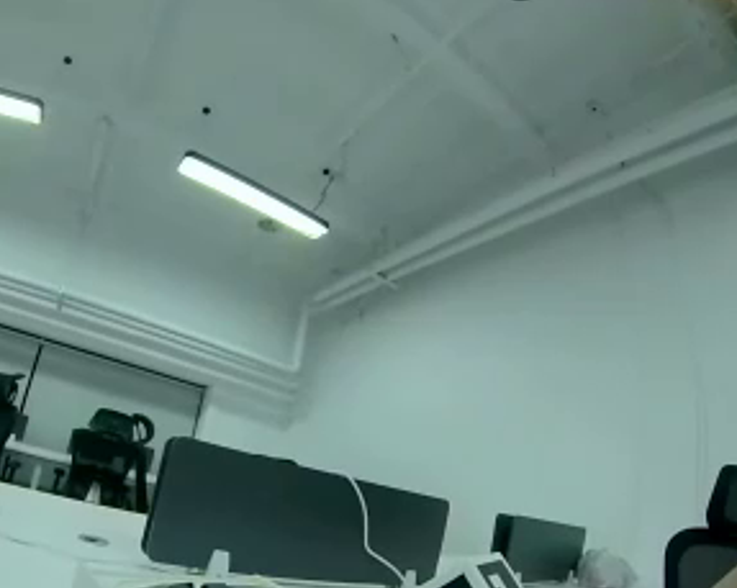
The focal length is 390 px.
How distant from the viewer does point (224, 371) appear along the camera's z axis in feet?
11.455

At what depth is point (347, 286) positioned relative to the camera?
376.3cm

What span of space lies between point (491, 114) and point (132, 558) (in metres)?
2.933

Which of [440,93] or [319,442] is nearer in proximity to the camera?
[440,93]

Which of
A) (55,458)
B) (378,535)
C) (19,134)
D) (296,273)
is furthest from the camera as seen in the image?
(296,273)

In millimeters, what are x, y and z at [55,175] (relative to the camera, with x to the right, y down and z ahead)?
(-2671, -1287, 2823)

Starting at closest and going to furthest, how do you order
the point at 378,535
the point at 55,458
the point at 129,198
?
the point at 378,535, the point at 55,458, the point at 129,198

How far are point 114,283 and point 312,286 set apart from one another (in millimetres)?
2129

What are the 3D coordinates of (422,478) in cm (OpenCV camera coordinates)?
(45.4, 127.4, 271.8)

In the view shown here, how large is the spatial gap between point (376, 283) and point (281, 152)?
137.3 cm

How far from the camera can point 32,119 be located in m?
1.816

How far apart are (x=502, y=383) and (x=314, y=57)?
2.366 meters

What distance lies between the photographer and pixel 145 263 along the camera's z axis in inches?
129.01

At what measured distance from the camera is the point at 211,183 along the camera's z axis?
2.558 m

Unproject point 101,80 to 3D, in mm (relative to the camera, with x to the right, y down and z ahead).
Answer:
(-1721, -1699, 2337)

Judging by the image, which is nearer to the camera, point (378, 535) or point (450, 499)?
point (378, 535)

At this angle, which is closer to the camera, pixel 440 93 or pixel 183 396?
pixel 440 93

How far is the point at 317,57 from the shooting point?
246.0cm

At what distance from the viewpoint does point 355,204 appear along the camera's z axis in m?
3.555

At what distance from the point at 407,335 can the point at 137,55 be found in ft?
9.626

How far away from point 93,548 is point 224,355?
119.80 inches

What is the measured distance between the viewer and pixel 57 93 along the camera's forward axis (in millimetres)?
2227

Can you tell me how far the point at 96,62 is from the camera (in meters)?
2.213
